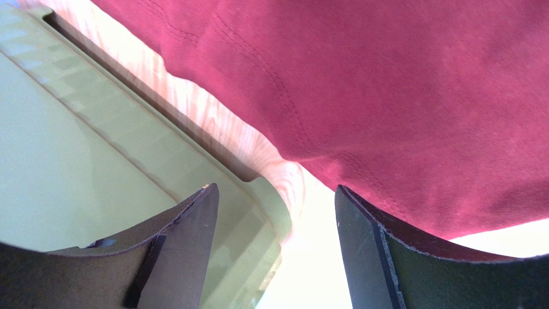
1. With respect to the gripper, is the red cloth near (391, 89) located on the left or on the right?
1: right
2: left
1
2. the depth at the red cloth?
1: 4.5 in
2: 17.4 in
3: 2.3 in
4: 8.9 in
1
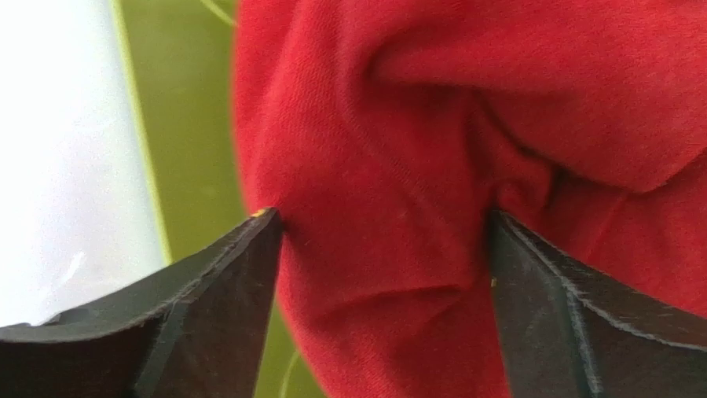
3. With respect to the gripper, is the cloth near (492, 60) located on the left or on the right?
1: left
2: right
2
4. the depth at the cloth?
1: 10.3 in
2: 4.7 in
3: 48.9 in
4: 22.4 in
2
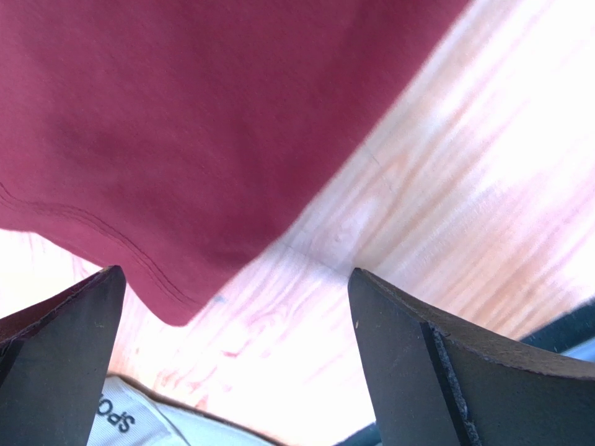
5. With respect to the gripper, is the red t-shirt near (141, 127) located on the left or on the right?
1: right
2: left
2
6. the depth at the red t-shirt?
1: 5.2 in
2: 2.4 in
1
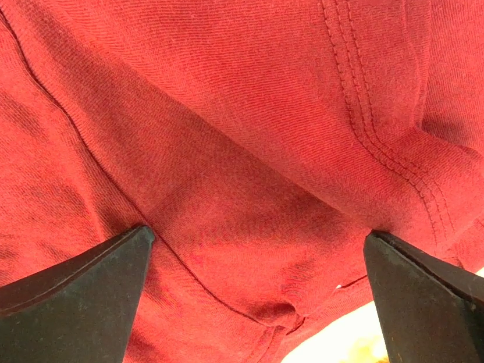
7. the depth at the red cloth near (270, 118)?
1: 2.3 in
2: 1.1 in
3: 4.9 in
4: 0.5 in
3
